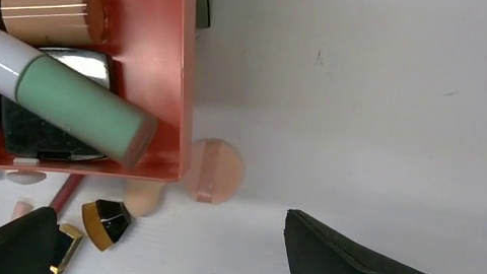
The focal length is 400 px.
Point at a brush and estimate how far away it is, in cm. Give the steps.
Location: (105, 220)
Edge pixels: (87, 232), (125, 207)
Apparent size = sqrt((125 - 87)**2 + (232 - 207)**2) = 45 px
Actual size ~ 4.1 cm
Distance = focal length * actual size / apparent size = 400 * 4.1 / 45 = 36.4 cm
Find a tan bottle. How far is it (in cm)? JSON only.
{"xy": [49, 9], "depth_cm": 21.3}
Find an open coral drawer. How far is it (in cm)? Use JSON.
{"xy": [185, 48], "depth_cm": 19.2}
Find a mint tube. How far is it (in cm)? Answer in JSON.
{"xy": [49, 78], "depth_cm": 20.4}
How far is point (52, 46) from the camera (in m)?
0.228
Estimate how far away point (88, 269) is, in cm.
38.7
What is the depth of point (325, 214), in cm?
36.7
